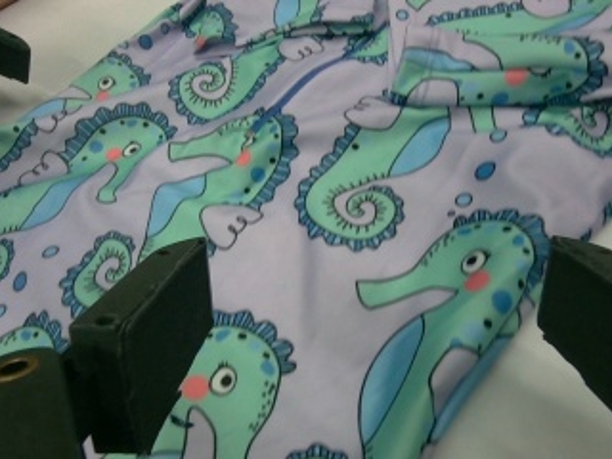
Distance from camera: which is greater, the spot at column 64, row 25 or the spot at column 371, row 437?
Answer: the spot at column 64, row 25
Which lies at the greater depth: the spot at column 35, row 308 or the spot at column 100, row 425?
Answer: the spot at column 35, row 308
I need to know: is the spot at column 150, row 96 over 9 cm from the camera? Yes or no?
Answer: yes
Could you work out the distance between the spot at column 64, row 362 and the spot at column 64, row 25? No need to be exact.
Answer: 33 cm
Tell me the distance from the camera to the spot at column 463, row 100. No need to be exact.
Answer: 17 cm
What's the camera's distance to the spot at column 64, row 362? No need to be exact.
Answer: 7 cm
